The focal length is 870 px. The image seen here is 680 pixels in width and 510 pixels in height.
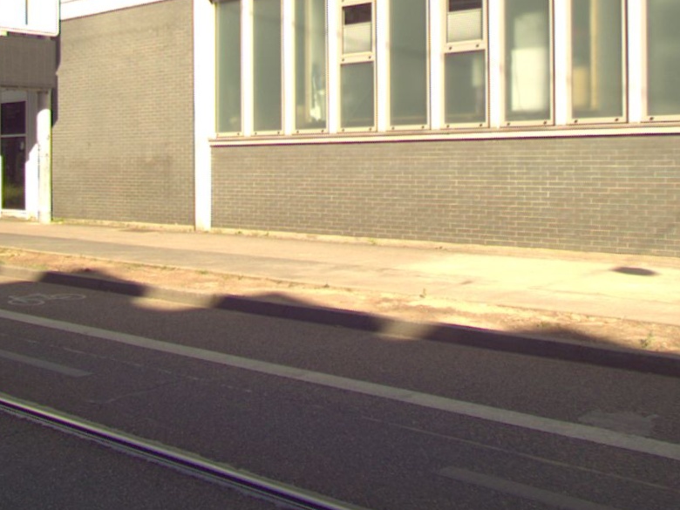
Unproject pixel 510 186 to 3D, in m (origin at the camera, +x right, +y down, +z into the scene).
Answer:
(2.48, -0.99, 12.91)

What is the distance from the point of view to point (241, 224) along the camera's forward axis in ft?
53.5

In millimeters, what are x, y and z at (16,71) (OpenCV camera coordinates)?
(-16078, -8807, 41507)

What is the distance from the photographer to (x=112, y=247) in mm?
15264

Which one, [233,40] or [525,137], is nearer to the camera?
[525,137]

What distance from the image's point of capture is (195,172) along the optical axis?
1701 cm

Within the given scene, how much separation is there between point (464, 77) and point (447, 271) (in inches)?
137

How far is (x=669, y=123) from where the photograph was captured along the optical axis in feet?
37.9

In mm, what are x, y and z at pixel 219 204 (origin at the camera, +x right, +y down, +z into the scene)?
(-2346, -946, 16688)

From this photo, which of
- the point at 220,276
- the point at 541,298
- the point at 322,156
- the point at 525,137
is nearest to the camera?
the point at 541,298

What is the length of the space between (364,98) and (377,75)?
0.47 m

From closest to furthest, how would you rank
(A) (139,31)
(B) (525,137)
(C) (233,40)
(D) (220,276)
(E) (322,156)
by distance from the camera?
(D) (220,276)
(B) (525,137)
(E) (322,156)
(C) (233,40)
(A) (139,31)

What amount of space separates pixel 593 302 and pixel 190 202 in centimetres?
987

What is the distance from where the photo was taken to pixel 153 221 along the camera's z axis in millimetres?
17828

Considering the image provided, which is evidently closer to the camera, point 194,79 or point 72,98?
point 194,79

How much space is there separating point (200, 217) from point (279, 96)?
295 centimetres

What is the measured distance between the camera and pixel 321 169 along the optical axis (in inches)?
593

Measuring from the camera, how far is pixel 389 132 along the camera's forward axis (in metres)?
14.2

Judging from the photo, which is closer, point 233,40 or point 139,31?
point 233,40

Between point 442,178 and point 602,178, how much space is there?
2499mm

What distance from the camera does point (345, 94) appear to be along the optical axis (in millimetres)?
14607

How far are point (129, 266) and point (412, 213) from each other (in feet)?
14.8

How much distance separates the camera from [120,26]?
18.1 metres
